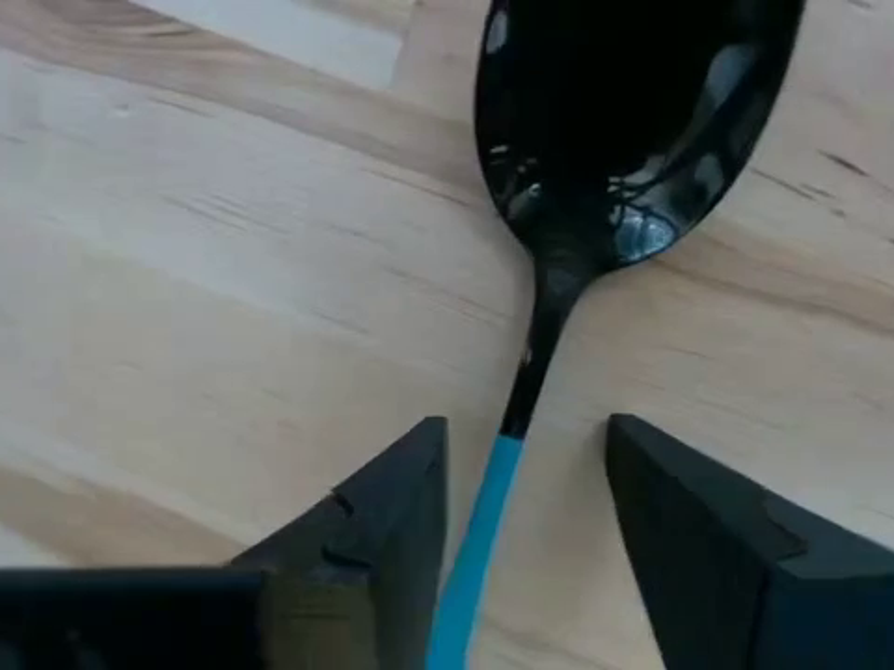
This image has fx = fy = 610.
> Listing the teal handle at (451, 639) and the spoon at (628, 84) by position from left to right, someone accidentally reversed the order. Which ended up last, the teal handle at (451, 639) or the spoon at (628, 84)?
the teal handle
> Which way, left or right, should the spoon at (628, 84) be pushed, as seen from the camera, to bring it to the middle of the picture?
left
> In a Cartesian frame with y pointing up over the image, would subtracting the y of the teal handle at (451, 639) from the y of the spoon at (628, 84) give a negative or positive number?
positive
